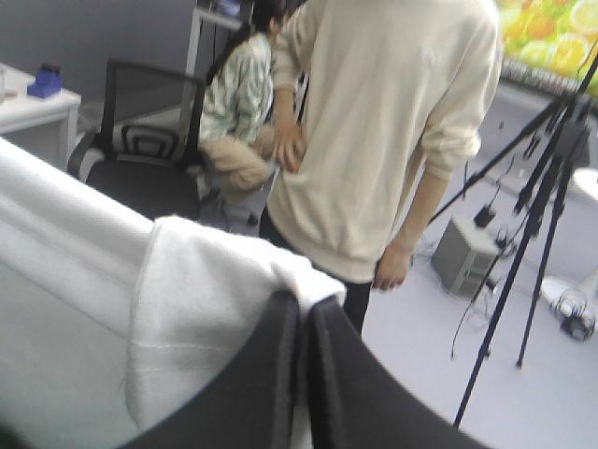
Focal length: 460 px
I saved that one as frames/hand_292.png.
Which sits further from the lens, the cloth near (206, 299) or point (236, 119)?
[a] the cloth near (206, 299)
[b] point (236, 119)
b
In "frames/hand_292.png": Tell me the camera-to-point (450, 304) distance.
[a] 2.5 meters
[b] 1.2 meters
a
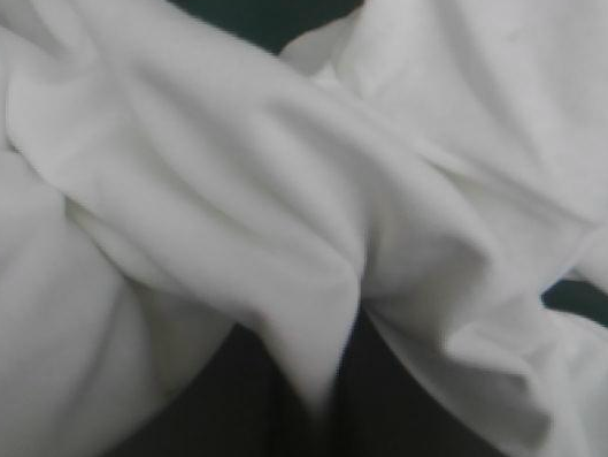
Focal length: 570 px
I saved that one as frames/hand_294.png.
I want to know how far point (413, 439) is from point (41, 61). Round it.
0.1 meters
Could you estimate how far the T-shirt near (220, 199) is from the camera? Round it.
0.1 meters
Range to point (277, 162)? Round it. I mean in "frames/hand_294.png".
0.1 meters
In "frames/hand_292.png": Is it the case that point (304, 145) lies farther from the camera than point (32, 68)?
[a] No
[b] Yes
a
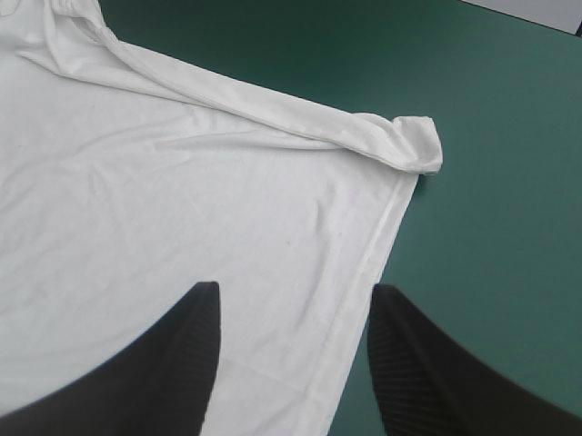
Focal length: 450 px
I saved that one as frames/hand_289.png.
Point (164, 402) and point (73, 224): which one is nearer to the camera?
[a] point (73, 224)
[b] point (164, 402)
b
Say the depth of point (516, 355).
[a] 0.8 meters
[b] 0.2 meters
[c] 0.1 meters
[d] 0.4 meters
d
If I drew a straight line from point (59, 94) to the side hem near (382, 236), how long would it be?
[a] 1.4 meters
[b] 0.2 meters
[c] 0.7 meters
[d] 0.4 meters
d
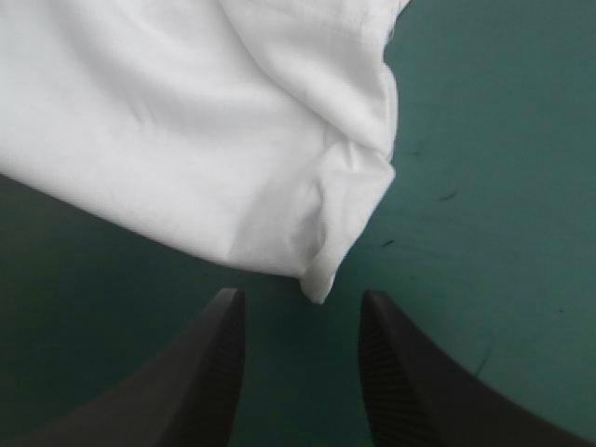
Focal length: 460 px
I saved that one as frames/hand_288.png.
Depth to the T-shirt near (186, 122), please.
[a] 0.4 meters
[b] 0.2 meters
b
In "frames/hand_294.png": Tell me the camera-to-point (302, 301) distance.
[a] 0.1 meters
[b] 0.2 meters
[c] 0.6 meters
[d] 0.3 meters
a
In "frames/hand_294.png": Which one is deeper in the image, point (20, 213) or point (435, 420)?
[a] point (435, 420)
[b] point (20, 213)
b
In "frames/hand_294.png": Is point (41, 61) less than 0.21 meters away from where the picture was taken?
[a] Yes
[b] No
a
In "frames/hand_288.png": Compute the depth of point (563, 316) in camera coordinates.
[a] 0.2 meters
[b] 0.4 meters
a
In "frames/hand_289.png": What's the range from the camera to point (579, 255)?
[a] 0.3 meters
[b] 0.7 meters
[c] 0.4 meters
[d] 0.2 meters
c
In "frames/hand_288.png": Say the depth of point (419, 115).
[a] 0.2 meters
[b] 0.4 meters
a
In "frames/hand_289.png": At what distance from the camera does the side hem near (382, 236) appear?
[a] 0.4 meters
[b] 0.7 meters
a
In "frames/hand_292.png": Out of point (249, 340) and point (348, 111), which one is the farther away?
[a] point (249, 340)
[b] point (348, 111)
b
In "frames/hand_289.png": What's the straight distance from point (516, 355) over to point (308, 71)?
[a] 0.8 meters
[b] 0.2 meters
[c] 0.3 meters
c
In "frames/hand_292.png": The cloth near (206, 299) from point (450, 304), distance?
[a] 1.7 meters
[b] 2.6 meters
b
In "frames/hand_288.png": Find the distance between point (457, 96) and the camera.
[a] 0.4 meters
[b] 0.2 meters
b
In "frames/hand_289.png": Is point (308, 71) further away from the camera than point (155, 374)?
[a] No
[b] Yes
b
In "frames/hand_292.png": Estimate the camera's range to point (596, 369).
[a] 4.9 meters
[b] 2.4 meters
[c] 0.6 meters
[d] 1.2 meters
b
